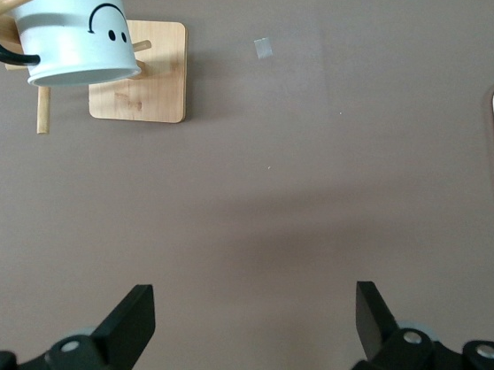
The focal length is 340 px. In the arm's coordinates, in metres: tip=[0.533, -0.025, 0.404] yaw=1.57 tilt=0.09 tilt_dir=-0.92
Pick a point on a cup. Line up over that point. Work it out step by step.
Cup: pixel (74, 35)
Where the gripper would land: (291, 163)
Error right in the picture ≈ -0.166 m
Error up in the picture ≈ 0.151 m
Picture right, in the arm's axes = (cos(yaw), sin(yaw)) = (cos(1.57), sin(1.57)) = (0.001, 1.000)
Picture up, in the arm's axes = (-sin(yaw), cos(yaw)) = (-1.000, 0.001)
Move = error right · picture right + error up · picture up = -0.166 · (0.001, 1.000) + 0.151 · (-1.000, 0.001) = (-0.151, -0.166) m
New position = tip + move = (0.533, -0.025) + (-0.151, -0.166) = (0.382, -0.191) m
Length of the move = √((-0.151)² + (-0.166)²) = 0.224 m
Already lined up (within 0.02 m)? 0.224 ≥ 0.02, so no
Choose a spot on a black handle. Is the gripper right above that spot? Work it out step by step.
Black handle: pixel (27, 59)
Where the gripper would land: (291, 163)
Error right in the picture ≈ -0.198 m
Error up in the picture ≈ 0.130 m
Picture right, in the arm's axes = (cos(yaw), sin(yaw)) = (cos(1.57), sin(1.57)) = (0.001, 1.000)
Picture up, in the arm's axes = (-sin(yaw), cos(yaw)) = (-1.000, 0.001)
Move = error right · picture right + error up · picture up = -0.198 · (0.001, 1.000) + 0.130 · (-1.000, 0.001) = (-0.130, -0.198) m
New position = tip + move = (0.533, -0.025) + (-0.130, -0.198) = (0.403, -0.223) m
Length of the move = √((-0.130)² + (-0.198)²) = 0.237 m
Lined up (within 0.02 m)? 0.237 ≥ 0.02, so no
